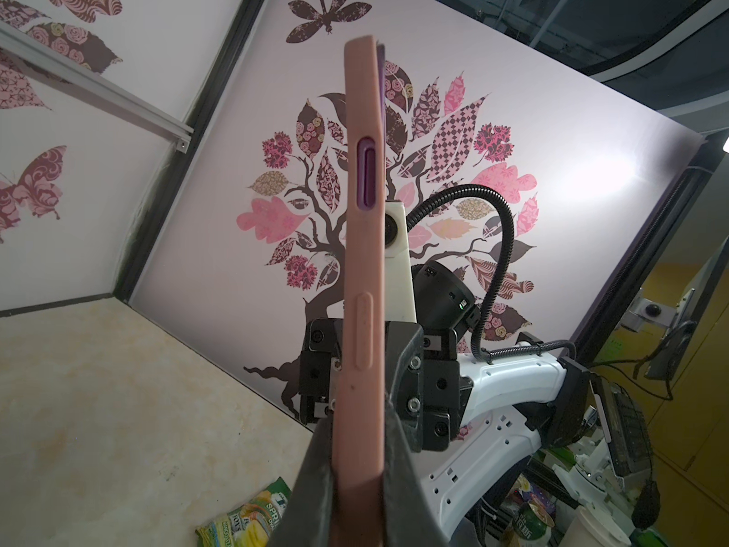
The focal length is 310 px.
Depth of pixel (61, 413) from the viewer, in millimetres? No need to be exact. Approximately 434 millimeters.
Depth estimate for pixel (145, 215), please. Measure in millimetres. No need to be exact. Somewhere near 767 millimeters.
Guess how far pixel (529, 83) is from the lens. Measure in millimetres. No need to be exact. The depth is 686 millimeters.
Quick one: depth of pixel (14, 24), in millimetres? No need to be exact. It's roughly 389 millimeters from the lens.
So how far away from us is pixel (597, 518) in this picture, in millimetres? No need to be exact. Roughly 645 millimeters.
What's the range from the camera to pixel (457, 297), in millimetres? No need to be exact. It's 268 millimeters away.
How far from the camera would you say pixel (544, 307) is, in millimetres? No need to be exact. Roughly 716 millimeters from the viewpoint.
Measure how far pixel (61, 413) and pixel (145, 215) are from each other. Measure in millimetres. No need to be exact. Straight line: 488 millimeters.
